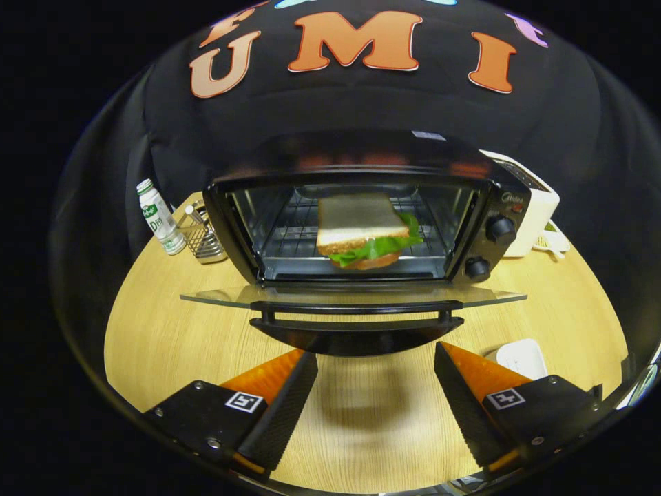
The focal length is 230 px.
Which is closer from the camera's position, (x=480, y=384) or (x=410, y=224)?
(x=480, y=384)

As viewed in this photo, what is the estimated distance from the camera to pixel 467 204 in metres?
0.192

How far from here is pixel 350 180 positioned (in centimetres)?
17.6

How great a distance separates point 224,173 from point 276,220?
0.145 m

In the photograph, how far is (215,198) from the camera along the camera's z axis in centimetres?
19.7

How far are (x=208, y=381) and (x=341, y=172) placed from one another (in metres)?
0.325

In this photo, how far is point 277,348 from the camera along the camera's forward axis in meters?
0.254

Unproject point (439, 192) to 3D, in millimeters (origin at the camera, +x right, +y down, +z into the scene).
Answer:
(148, -91, 278)

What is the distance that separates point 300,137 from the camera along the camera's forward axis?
0.909 feet

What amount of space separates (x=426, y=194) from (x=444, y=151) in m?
0.131

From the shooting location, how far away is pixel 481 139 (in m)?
0.476

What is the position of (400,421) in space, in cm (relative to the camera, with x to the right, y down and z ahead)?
(6.2, 21.4, 16.3)

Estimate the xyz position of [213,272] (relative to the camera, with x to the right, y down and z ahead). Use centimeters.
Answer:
(-21.0, 4.6, 36.3)

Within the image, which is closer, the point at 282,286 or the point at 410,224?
the point at 410,224

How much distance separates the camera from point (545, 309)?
0.719ft

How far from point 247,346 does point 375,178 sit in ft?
0.887

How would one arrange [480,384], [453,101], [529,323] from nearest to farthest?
1. [480,384]
2. [529,323]
3. [453,101]

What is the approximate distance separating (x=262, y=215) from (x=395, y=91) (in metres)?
0.503

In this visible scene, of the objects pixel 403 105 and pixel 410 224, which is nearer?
pixel 410 224

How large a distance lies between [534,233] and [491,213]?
0.654 feet

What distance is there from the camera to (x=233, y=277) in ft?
1.151

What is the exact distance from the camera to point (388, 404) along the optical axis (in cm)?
18.2

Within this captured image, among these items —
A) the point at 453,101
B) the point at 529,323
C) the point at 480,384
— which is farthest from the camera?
the point at 453,101
